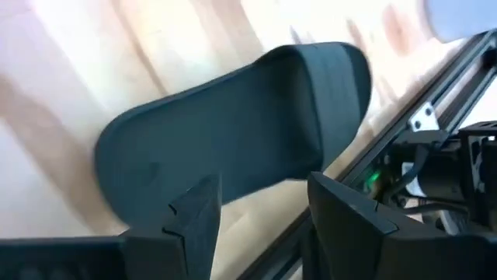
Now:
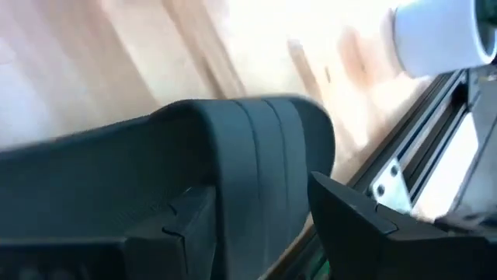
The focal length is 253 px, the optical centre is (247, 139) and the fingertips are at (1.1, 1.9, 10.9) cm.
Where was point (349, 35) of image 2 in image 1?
[390, 10]
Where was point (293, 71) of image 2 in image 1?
[349, 38]
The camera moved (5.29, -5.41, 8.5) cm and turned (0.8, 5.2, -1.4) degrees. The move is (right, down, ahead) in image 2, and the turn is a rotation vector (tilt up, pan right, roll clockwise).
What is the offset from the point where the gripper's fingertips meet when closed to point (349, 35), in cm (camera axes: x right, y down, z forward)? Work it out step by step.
Same point in image 1: (390, 10)
Lens distortion: small
Without the rotation = (390, 10) rotated by (-0.8, -5.2, 1.4) degrees = (363, 23)
Shift in x = 363 - 349 = 14 px
Pixels from centre = 363 - 247 = 116 px
Depth = (focal length · move right - pixels from centre · move ahead) / shift = (253 · 5.29 - 116 · 8.5) / 14 = (1338.37 - 986) / 14 = 352.37 / 14 = 25.2 cm
Right of the camera = (x - centre x) · depth / focal length = (349 - 247) · 25.2 / 253 = 10.2 cm
Down from the camera = (y - centre y) · depth / focal length = (35 - 139) · 25.2 / 253 = -10.4 cm
From the fingertips = (right, down, depth) - fingertips = (10.2, -10.4, 25.2) - (1.1, 1.9, 10.9) = (9.1, -12.3, 14.3) cm
If I closed now, would that point be between the fingertips? no
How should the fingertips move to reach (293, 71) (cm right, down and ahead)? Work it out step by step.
Same point in image 1: (349, 38)
Lens distortion: small
Without the rotation = (349, 38) rotated by (-0.8, -5.2, 1.4) degrees = (325, 47)
Shift in x = 325 - 293 = 32 px
Pixels from centre = 325 - 247 = 78 px
Depth = (focal length · move right - pixels from centre · move ahead) / shift = (253 · 5.29 - 78 · 8.5) / 32 = (1338.37 - 663) / 32 = 675.37 / 32 = 21.1 cm
Right of the camera = (x - centre x) · depth / focal length = (293 - 247) · 21.1 / 253 = 3.8 cm
Down from the camera = (y - centre y) · depth / focal length = (71 - 139) · 21.1 / 253 = -5.7 cm
From the fingertips = (right, down, depth) - fingertips = (3.8, -5.7, 21.1) - (1.1, 1.9, 10.9) = (2.7, -7.6, 10.2) cm
If I closed now, would that point be between the fingertips? no
